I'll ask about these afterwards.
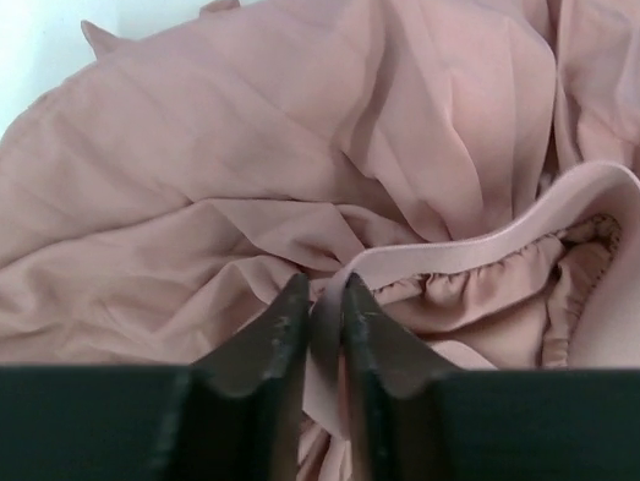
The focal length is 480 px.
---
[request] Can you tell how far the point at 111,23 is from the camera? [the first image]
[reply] It's roughly 31.1 centimetres from the lens.
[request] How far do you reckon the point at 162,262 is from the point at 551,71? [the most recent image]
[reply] ~16.2 centimetres
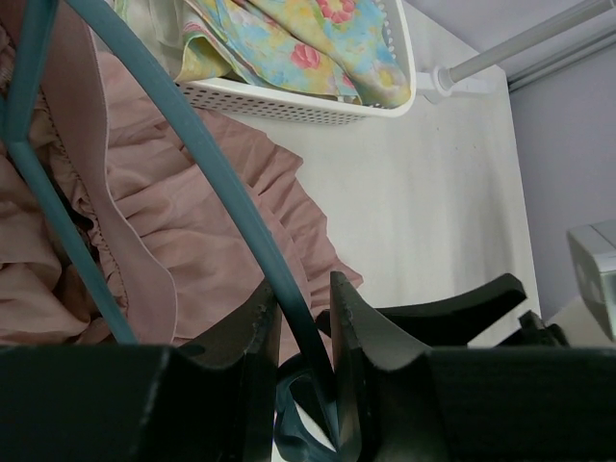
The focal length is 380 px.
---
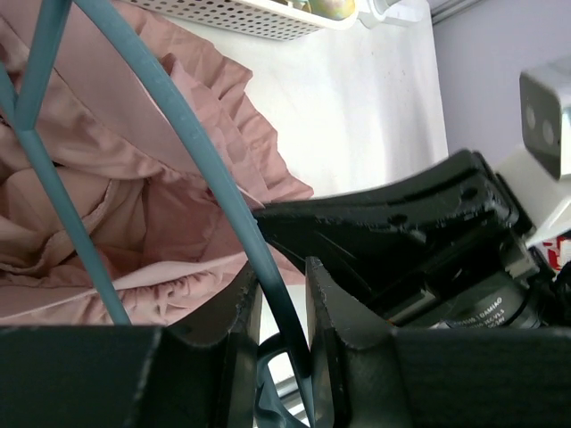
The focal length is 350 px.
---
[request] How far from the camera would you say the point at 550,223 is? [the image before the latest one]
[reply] I'd estimate 82.1 centimetres.
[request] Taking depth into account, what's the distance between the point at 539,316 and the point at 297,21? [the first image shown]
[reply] Around 14.1 centimetres, point to point.
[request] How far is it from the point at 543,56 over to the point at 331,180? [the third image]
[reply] The distance is about 62.8 centimetres.
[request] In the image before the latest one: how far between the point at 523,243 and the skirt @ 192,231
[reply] Close to 70.2 centimetres.
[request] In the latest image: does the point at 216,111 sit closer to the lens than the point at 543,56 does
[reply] Yes.
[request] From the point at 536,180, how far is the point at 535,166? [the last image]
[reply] Estimated: 0.8 centimetres.
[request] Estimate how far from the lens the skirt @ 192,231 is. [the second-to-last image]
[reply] Its depth is about 28.9 centimetres.
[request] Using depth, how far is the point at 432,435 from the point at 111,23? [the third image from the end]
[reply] 35.1 centimetres or so.
